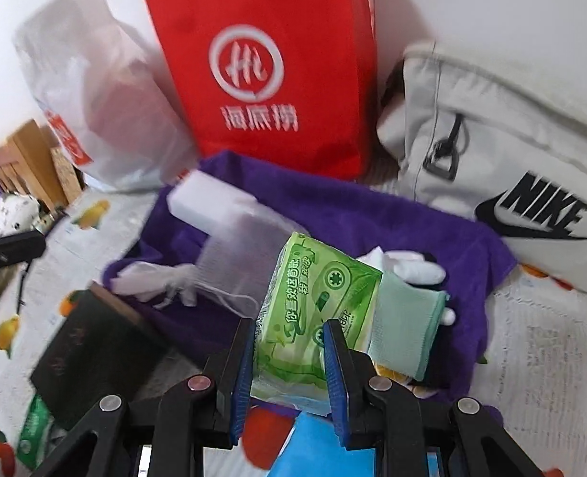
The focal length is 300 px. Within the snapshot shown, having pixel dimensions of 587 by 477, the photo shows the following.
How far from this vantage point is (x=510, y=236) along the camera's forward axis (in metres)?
0.223

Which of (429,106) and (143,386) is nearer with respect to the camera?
(143,386)

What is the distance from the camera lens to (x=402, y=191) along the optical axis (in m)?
0.292

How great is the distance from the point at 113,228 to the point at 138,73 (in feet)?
0.750

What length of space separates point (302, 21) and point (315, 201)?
18.8 cm

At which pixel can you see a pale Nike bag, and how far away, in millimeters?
(522, 156), 189 millimeters

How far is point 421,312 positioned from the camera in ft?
0.640

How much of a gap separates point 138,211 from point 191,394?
378 millimetres

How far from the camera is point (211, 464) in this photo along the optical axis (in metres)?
0.167

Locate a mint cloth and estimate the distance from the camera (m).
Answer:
(403, 334), 0.190 m

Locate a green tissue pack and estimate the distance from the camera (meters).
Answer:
[312,309], 0.123 meters

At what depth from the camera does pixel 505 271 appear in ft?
0.690

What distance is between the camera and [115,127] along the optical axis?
31.1cm

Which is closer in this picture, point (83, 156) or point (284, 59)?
point (284, 59)

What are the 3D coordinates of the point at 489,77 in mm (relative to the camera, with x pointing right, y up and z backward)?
(167, 140, -183)

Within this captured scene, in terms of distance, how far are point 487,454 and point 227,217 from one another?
27.0cm

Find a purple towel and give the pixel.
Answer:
[332, 223]

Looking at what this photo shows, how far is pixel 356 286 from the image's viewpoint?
13.2 centimetres

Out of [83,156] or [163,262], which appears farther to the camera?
[83,156]

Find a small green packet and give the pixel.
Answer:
[32,428]

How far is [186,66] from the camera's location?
286 mm

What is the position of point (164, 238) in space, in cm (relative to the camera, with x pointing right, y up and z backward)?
(-14.1, 0.0, -30.2)

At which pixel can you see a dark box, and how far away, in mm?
[92, 352], 172 mm
